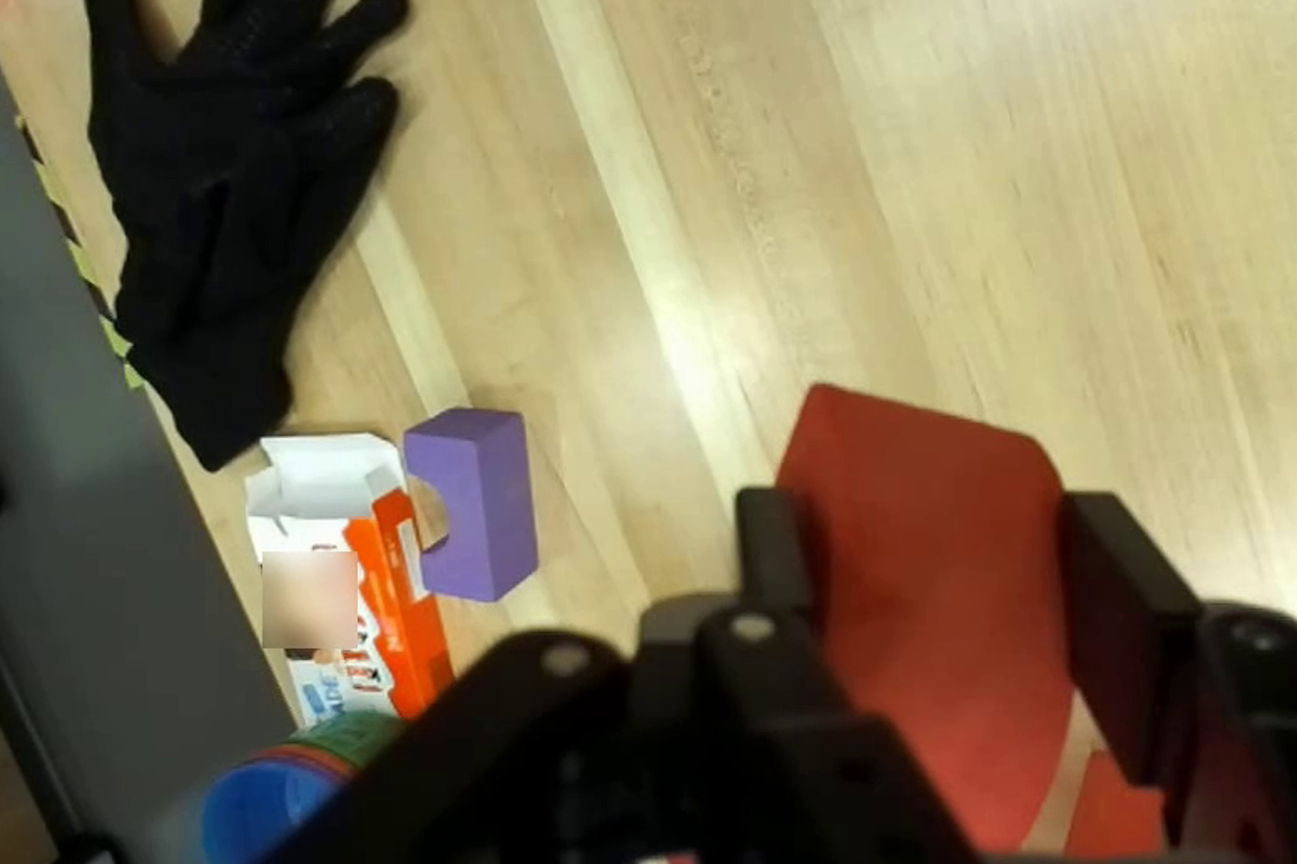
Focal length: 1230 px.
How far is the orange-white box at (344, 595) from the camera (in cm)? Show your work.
Physical size ≈ 13.8 cm
Opposite edges: (310, 436), (370, 709)
Size in pixels = √((370 − 310)² + (709 − 436)²) = 280 px
Distance = focal length × physical size ÷ size in pixels = 1230 × 13.8 ÷ 280 = 60.6 cm
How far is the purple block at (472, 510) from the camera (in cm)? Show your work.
Physical size ≈ 8.4 cm
Opposite edges: (460, 408), (483, 600)
Size in pixels = √((483 − 460)² + (600 − 408)²) = 193 px
Distance = focal length × physical size ÷ size in pixels = 1230 × 8.4 ÷ 193 = 53.5 cm
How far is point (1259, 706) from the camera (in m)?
0.111
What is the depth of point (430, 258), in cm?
53.5
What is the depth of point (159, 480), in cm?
221.1
